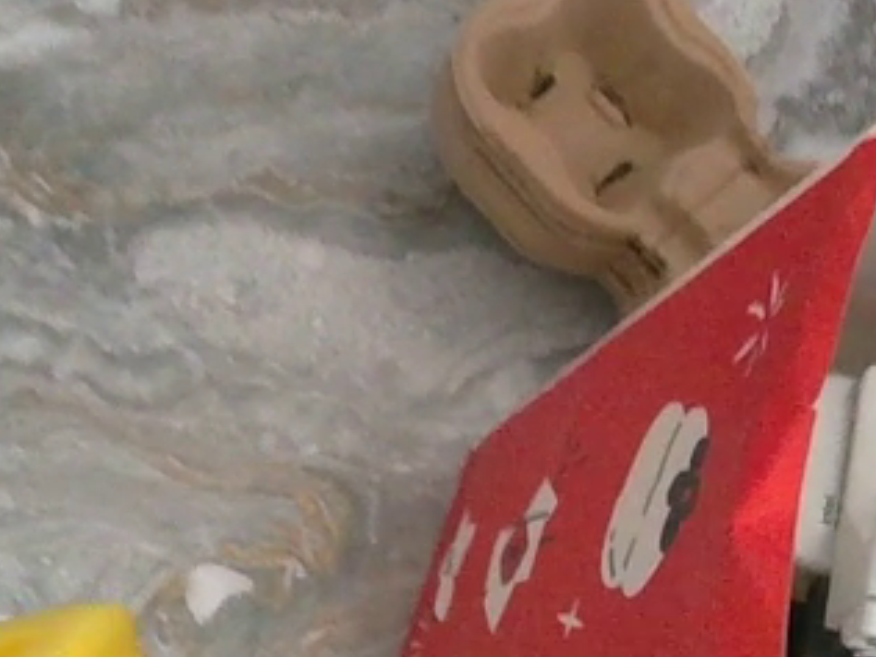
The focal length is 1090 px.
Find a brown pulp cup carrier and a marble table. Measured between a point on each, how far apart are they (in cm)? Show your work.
Brown pulp cup carrier: pixel (597, 117), depth ~ 43.9 cm
Marble table: pixel (42, 6), depth ~ 42.6 cm
Difference across the image ~ 22.3 cm
Depth difference = 43.9 - 42.6 = 1.3 cm
Total distance = sqrt(difference across the image**2 + depth difference**2) = sqrt(22.3**2 + 1.3**2) = 22.3 cm
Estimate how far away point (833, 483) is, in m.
0.194
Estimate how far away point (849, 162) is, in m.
0.189
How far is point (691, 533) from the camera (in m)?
0.176
